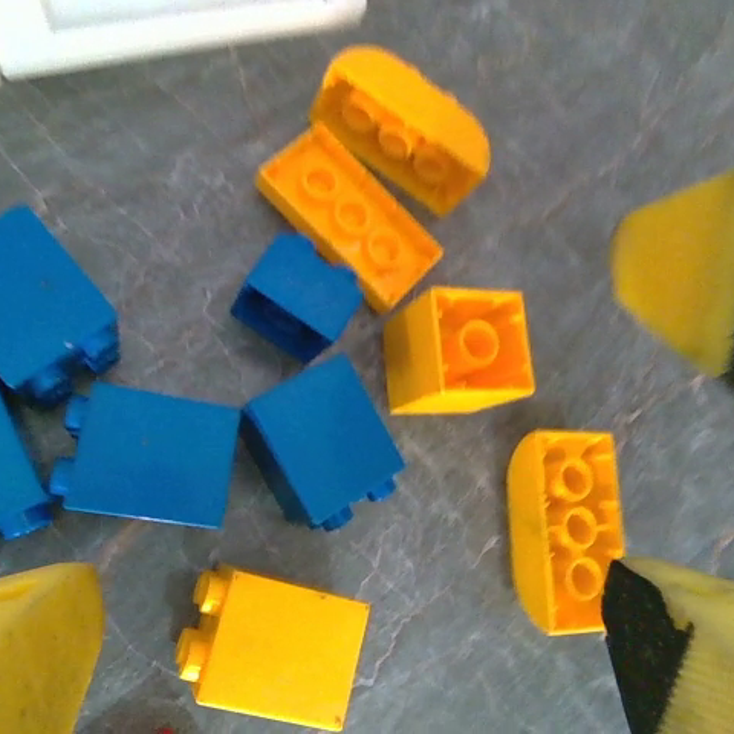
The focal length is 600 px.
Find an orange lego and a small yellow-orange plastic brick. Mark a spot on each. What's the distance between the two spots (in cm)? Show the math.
Orange lego: pixel (314, 182), depth ≈ 20.9 cm
Small yellow-orange plastic brick: pixel (563, 474), depth ≈ 20.7 cm
Gap across the image ≈ 13.3 cm
Depth gap = 20.9 - 20.7 = 0.2 cm
Straight-line distance = √(gap across the image² + depth gap²) = √(13.3² + 0.2²) = 13.3 cm
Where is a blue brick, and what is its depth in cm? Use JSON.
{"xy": [5, 282], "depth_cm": 14.9}
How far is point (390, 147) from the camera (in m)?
0.218
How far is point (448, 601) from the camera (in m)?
0.201
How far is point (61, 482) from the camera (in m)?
0.146
